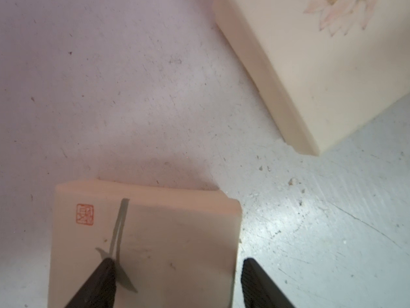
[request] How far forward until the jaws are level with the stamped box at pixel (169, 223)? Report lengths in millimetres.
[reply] 12 mm
